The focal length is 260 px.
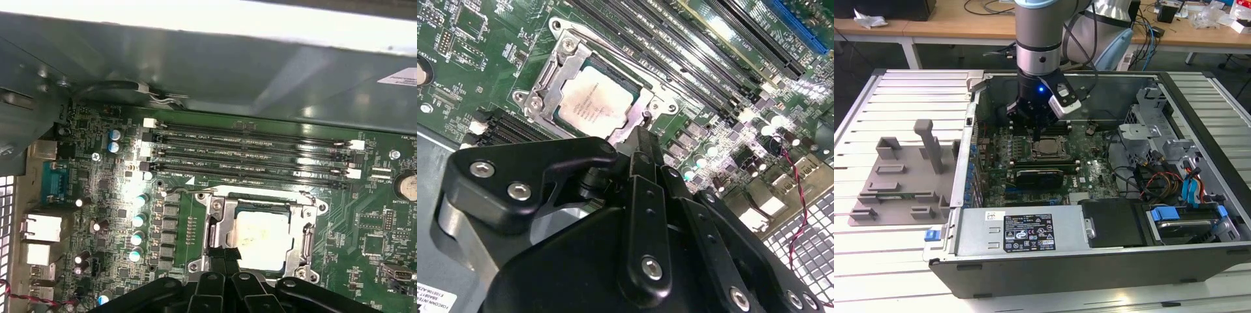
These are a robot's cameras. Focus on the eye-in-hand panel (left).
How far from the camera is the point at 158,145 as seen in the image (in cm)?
19.0

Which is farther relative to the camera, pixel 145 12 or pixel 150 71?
pixel 150 71

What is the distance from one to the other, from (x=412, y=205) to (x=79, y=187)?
262 mm

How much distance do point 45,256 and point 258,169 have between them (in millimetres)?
161

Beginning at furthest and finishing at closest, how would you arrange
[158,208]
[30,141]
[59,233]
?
1. [158,208]
2. [59,233]
3. [30,141]

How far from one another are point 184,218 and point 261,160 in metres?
0.075

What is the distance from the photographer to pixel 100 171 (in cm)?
19.8

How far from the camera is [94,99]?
18.6cm

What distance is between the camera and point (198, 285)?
0.104 meters

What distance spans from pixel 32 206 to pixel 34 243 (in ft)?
0.083

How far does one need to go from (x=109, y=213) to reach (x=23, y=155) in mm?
71

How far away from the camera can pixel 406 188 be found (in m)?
0.196

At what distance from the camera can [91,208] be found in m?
0.199

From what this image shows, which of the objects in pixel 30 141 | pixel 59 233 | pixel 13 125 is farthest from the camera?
pixel 59 233

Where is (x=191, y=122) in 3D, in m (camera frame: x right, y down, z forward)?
(-0.013, -0.029, 0.197)

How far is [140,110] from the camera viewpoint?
19.7 centimetres

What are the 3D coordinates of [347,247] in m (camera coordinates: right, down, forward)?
(0.110, 0.070, 0.203)

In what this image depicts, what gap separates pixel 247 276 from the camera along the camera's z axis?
0.114 meters

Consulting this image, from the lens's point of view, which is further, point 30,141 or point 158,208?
point 158,208

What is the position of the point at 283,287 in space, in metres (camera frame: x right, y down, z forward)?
(0.032, 0.054, 0.108)

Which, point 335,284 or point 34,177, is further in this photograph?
point 335,284

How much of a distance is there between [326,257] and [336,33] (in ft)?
0.647

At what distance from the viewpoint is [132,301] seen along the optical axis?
92 millimetres
